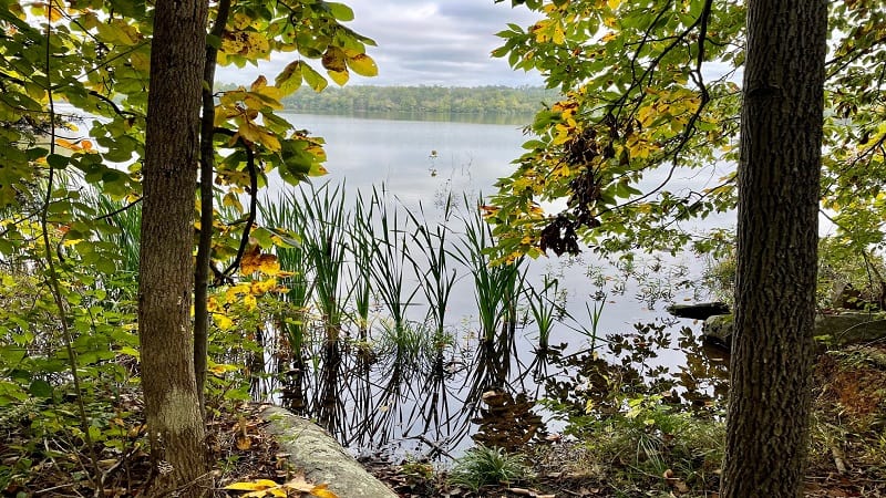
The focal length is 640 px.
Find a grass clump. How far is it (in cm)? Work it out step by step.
Location: (487, 468)
Edges: (450, 471), (525, 465)
Size in pixels = √((525 - 450)² + (471 - 465)²) = 75 px
Physical size ≈ 39.2 cm
Distance = focal length · physical size / size in pixels = 640 · 39.2 / 75 = 334.5 cm
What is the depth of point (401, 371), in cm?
480.7
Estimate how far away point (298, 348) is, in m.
4.641
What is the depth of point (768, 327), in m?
2.034
